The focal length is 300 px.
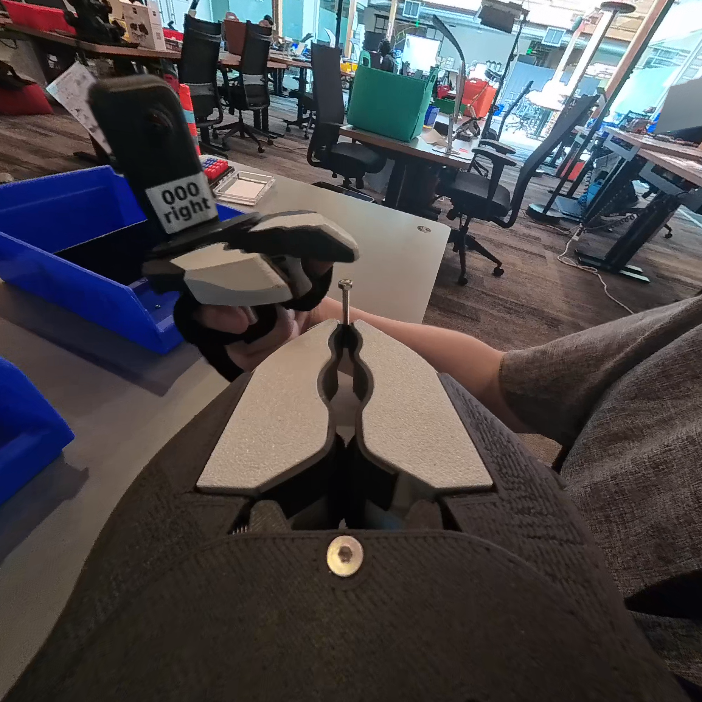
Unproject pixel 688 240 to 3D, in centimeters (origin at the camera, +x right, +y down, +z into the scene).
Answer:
(406.2, -133.3, 370.6)

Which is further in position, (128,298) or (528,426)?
(528,426)

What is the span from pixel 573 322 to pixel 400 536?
7.796ft

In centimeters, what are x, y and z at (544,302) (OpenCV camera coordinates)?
(130.8, -32.6, 207.5)

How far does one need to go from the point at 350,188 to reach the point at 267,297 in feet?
8.845

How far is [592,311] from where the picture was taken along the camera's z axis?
2090 millimetres

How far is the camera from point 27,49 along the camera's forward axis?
118.30 inches

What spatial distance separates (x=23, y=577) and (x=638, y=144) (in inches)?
142.91

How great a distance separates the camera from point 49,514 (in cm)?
23.3

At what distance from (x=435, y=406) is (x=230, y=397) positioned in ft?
0.188

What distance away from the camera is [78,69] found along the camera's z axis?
191.0cm

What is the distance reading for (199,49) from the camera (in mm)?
2223

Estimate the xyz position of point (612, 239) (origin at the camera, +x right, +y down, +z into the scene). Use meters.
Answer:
(2.817, -1.203, 3.299)

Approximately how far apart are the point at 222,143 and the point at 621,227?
4.739 m

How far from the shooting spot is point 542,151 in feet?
5.466

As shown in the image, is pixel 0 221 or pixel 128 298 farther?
pixel 0 221

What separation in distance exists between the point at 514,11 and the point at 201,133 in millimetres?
2967

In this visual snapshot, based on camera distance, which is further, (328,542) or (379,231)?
(379,231)

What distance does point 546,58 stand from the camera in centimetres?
487.9

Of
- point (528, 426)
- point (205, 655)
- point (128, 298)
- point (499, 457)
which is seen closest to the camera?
point (205, 655)

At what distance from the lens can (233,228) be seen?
0.612 ft

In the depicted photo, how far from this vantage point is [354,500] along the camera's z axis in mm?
261

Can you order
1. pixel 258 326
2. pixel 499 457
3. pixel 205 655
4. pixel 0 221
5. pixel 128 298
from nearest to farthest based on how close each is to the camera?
1. pixel 205 655
2. pixel 499 457
3. pixel 258 326
4. pixel 128 298
5. pixel 0 221
